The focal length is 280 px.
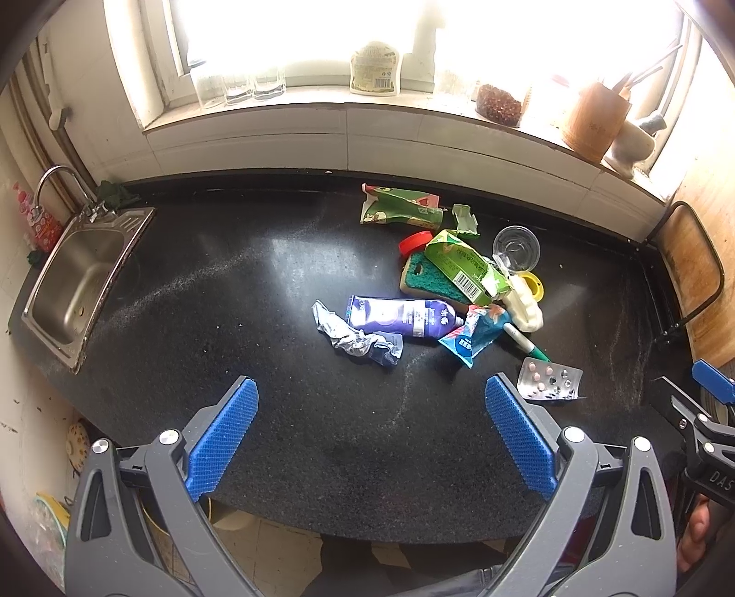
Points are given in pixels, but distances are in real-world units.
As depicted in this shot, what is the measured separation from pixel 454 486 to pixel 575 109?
569 mm

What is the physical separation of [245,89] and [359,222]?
33.3cm

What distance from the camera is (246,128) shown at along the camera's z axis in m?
0.394

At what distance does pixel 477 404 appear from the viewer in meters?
0.312

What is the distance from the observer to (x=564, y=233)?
46.0cm

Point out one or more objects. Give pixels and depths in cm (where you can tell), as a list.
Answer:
- crumpled foil (354, 338): 33.1 cm
- sink (78, 280)

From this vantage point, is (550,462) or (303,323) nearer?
(550,462)

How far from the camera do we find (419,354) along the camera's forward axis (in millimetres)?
344

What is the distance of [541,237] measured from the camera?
0.456 meters

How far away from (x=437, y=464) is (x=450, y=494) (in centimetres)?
4.2

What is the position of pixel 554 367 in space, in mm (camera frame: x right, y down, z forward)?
(258, 96, 324)

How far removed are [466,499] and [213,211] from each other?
0.618 m

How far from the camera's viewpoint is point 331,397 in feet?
1.034

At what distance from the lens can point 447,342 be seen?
31.4 cm

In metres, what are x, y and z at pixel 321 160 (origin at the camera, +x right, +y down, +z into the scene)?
(-0.083, -0.242, 0.449)

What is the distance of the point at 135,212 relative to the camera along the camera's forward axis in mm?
470

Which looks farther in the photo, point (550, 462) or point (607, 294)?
point (607, 294)
